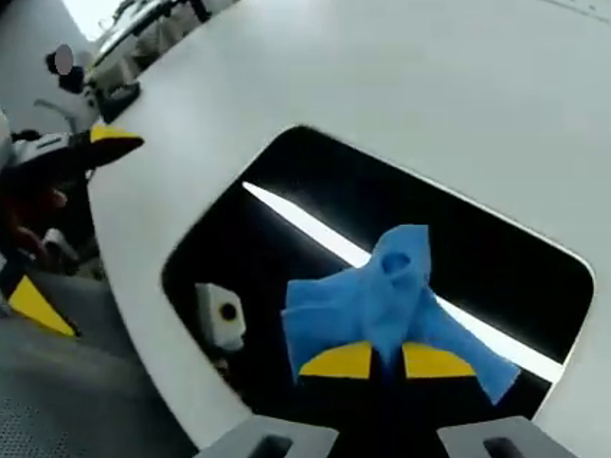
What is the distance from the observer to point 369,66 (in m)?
0.242

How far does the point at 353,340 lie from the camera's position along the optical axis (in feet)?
0.383

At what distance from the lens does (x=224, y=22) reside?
50.8cm

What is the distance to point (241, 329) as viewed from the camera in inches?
6.49

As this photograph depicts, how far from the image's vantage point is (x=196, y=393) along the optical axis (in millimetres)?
161

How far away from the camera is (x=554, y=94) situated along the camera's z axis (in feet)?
0.517

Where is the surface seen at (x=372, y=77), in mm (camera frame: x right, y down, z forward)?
(53, -131, 233)

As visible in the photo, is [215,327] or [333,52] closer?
[215,327]

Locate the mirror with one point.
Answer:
[327, 234]

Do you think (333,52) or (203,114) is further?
(203,114)

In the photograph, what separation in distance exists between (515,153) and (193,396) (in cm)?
25.2

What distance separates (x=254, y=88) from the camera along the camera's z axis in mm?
293

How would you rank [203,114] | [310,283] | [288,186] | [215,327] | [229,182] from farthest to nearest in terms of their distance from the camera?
[203,114] → [229,182] → [288,186] → [215,327] → [310,283]

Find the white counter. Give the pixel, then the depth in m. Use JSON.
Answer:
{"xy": [543, 87], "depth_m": 0.164}

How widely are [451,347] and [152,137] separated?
14.94 inches

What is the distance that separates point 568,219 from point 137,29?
98.9 cm

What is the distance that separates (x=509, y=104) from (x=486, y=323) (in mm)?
159

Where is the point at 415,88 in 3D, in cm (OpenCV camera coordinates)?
(8.3, -11.0, 20.8)

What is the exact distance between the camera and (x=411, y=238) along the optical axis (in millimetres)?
129

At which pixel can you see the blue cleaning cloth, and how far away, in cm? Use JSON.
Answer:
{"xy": [382, 307], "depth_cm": 11.0}
